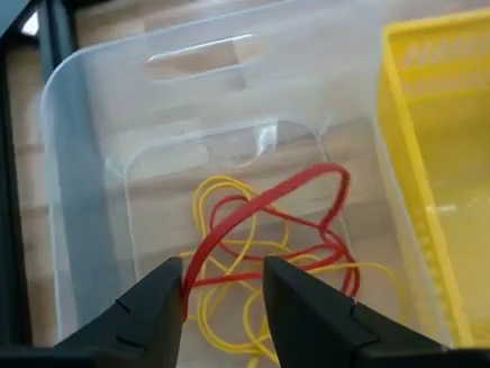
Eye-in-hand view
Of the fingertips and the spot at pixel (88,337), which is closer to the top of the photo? The fingertips
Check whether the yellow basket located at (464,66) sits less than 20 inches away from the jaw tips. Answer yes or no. Yes
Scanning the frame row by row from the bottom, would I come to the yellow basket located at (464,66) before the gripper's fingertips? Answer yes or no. No
